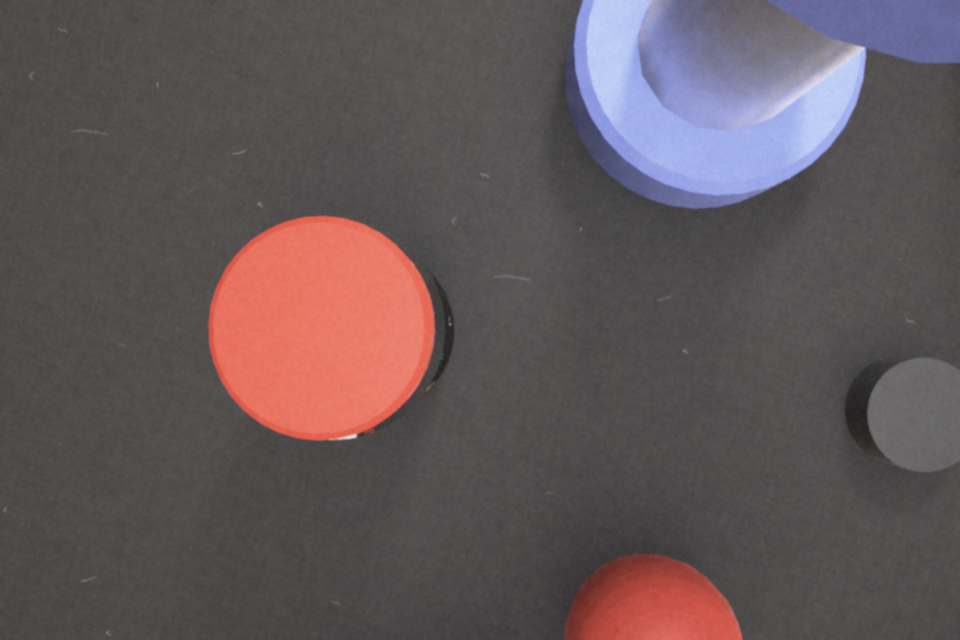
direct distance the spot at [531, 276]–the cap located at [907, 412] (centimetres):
16
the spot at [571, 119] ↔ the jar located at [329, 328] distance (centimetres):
16
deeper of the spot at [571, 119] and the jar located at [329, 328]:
spot at [571, 119]
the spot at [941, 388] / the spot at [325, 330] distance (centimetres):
24
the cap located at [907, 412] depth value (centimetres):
27
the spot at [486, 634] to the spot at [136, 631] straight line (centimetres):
14
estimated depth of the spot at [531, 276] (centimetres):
29
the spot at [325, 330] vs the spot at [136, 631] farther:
spot at [136, 631]
